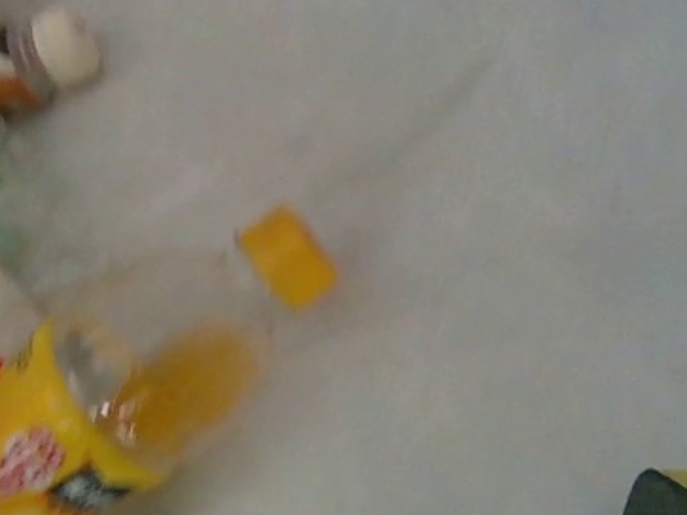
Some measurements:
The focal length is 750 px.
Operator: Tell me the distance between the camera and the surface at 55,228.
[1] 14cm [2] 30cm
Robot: [2] 30cm
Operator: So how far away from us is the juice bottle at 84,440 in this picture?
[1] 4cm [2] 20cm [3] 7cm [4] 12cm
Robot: [2] 20cm
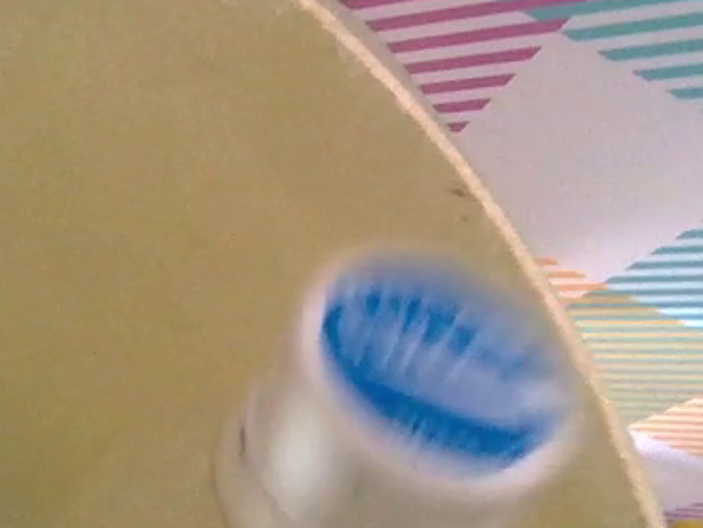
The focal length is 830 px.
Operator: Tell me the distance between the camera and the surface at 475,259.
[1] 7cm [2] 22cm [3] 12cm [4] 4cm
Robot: [3] 12cm
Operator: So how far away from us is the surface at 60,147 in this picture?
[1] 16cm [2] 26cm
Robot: [1] 16cm
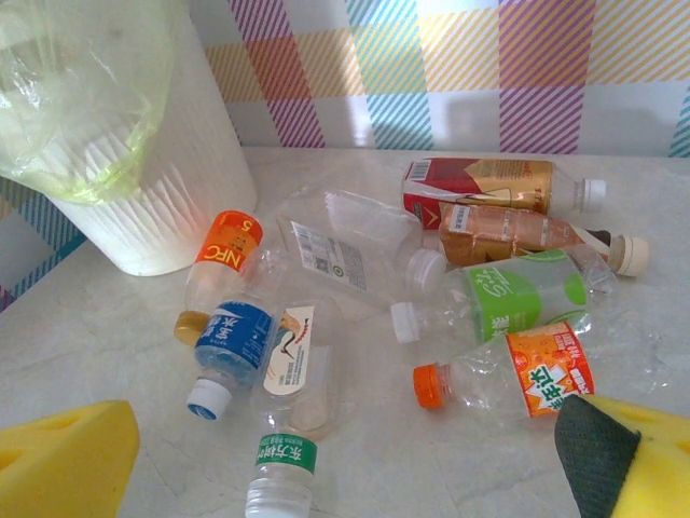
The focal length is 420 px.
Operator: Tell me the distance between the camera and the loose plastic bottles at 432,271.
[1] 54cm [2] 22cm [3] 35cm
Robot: [3] 35cm
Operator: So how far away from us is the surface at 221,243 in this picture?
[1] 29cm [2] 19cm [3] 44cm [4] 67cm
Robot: [3] 44cm
